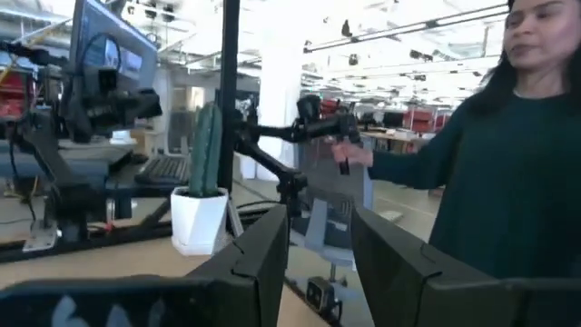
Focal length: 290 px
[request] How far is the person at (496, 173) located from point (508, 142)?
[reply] 0.07 m
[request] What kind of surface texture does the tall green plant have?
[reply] Vertical ridges
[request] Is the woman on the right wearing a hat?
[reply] No, her head is bare.
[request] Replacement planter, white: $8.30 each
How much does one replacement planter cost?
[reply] One replacement planter costs $8.30.
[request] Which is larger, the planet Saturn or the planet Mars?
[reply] Saturn is much larger than Mars.
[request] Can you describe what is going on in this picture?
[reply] A woman with long dark hair stands on the right of a large indoor workspace, with her arm stretched out toward a black robotic arm. A potted plant sits on a table, with a monitor and a keyboard nearby. Dark gripper fingers show at the bottom of the view.
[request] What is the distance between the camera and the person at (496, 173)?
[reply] 0.65 m
